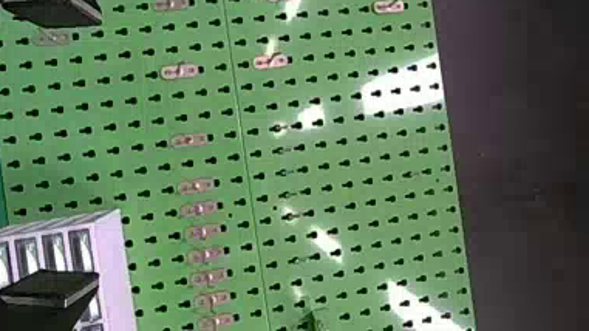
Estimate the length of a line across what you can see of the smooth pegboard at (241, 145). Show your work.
Real size: about 98.9 cm
Edges: (0, 145), (450, 145)
Size in pixels = 450 - 0 = 450 px
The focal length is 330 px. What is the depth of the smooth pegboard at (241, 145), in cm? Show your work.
Distance from the camera = focal length * real size / size in pixels = 330 * 98.9 / 450 = 72.5 cm
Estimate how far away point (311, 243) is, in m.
0.747
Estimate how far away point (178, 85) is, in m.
0.716
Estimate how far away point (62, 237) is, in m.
0.540
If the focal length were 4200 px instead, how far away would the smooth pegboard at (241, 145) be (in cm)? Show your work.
Distance from the camera = focal length * real size / size in pixels = 4200 * 98.9 / 450 = 923.1 cm
